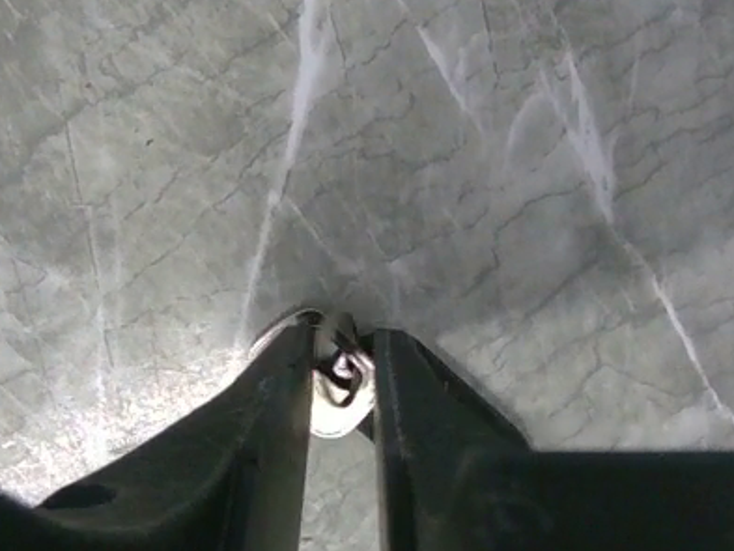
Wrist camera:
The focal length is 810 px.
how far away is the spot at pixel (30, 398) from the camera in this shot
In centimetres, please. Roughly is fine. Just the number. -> 16
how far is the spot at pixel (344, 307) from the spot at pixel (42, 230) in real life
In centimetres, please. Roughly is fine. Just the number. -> 6
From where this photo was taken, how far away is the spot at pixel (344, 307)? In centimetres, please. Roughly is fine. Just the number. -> 15
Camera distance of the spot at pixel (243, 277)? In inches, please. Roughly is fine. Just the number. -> 6
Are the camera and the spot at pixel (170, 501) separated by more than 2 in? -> yep
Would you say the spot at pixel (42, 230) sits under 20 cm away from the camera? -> yep
